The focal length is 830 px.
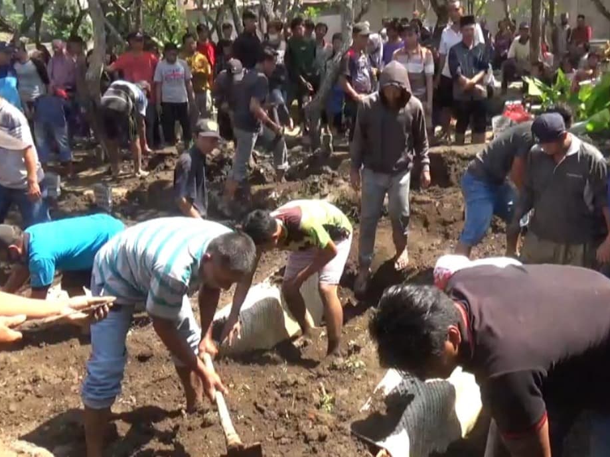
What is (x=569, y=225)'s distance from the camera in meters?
5.37

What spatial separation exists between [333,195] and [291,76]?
11.0 feet

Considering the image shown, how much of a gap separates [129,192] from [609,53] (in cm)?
760

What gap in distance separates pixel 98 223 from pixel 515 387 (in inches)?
147

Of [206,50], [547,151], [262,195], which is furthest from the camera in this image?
[206,50]

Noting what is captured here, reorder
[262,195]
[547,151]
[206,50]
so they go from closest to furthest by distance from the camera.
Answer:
[547,151]
[262,195]
[206,50]

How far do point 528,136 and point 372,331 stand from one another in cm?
351

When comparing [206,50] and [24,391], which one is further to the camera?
[206,50]

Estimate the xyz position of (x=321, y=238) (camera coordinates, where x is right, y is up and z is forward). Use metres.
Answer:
(0.11, -0.06, 5.29)

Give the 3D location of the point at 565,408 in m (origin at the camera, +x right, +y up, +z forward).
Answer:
(0.95, -0.66, 2.97)

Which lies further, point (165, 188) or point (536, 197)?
point (165, 188)

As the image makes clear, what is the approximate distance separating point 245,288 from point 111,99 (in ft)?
19.5

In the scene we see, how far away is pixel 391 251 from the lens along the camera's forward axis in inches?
295

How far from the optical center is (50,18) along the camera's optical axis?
22.6 m

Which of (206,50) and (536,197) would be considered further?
(206,50)

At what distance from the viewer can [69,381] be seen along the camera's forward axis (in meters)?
5.70

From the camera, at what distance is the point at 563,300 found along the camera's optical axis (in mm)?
2719

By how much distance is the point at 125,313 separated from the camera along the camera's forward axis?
14.7ft

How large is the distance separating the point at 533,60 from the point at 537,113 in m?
4.10

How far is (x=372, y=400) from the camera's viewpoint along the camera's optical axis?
4.91 m

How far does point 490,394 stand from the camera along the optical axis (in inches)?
103

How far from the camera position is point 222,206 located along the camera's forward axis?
9133mm

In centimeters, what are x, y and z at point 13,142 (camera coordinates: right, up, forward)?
(-97, 29, 281)
